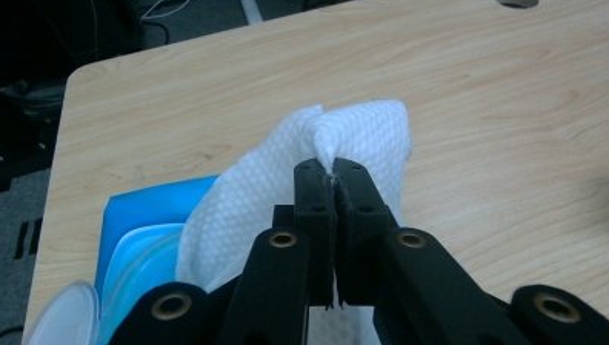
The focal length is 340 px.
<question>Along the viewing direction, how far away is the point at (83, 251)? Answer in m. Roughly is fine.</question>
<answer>The depth is 0.25 m.</answer>
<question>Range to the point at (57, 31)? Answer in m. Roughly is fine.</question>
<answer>Its depth is about 1.09 m.</answer>
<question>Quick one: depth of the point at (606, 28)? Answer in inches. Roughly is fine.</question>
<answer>15 in or so.</answer>
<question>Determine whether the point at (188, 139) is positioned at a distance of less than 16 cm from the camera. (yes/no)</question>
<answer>no</answer>
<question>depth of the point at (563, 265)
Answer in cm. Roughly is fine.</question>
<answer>About 22 cm from the camera.</answer>
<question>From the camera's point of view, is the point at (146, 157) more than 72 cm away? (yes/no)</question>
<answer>no</answer>
